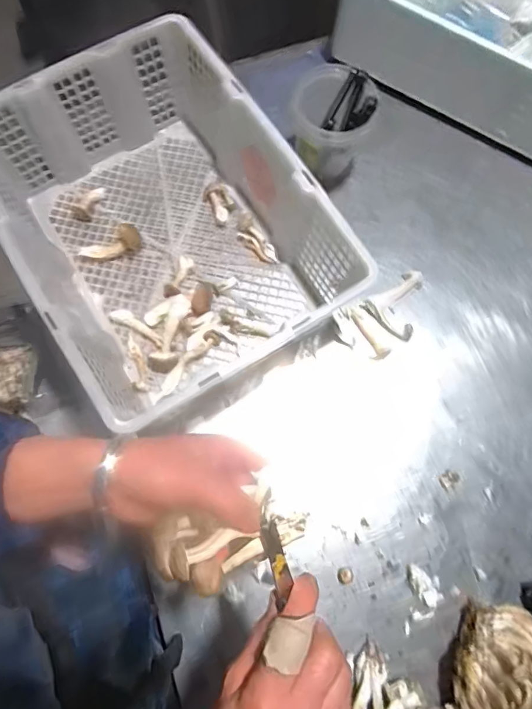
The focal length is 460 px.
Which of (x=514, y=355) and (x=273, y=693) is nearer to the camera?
(x=273, y=693)

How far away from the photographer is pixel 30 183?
0.713 m

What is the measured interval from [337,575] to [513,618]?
206 millimetres

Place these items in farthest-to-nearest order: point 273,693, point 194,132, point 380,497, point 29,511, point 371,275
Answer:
point 194,132 > point 380,497 > point 371,275 > point 29,511 > point 273,693

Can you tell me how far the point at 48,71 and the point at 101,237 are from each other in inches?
8.88

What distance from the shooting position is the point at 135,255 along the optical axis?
703mm

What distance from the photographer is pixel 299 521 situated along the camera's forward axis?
32.4 centimetres

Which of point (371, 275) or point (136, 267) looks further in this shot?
point (136, 267)

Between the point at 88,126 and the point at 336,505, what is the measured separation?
674 mm

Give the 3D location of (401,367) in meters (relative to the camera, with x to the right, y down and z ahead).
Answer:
(0.200, 0.018, 0.687)

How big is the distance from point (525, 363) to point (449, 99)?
17.99 inches

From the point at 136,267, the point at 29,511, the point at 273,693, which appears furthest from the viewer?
the point at 136,267

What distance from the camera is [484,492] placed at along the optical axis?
0.634 metres

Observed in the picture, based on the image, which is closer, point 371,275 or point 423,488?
point 371,275

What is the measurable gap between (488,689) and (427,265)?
1.828ft

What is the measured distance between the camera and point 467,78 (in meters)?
0.742

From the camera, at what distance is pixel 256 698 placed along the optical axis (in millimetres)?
275

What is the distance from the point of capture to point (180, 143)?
76.9 cm

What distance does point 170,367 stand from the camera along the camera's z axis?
63.2 centimetres

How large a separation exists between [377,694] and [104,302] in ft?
2.030

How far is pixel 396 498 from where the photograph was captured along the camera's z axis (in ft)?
2.052

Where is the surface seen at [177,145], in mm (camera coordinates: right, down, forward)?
(-150, -354, 768)

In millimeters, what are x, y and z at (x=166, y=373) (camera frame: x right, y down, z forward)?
(-142, 27, 648)
